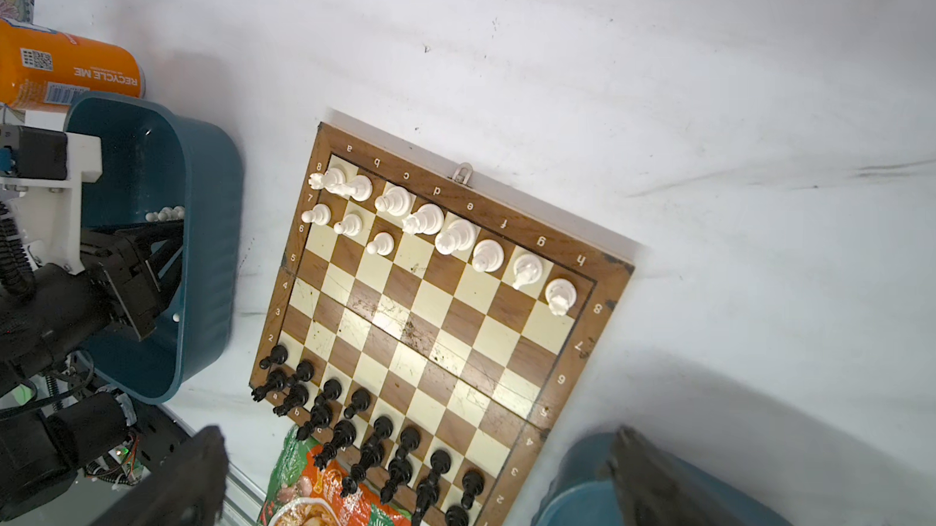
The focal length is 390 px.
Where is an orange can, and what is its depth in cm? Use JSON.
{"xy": [28, 66], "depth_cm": 30.9}
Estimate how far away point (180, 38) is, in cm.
37.4
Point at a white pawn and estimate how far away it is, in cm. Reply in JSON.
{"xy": [380, 247], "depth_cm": 28.2}
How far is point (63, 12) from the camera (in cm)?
43.7
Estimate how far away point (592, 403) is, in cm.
26.6
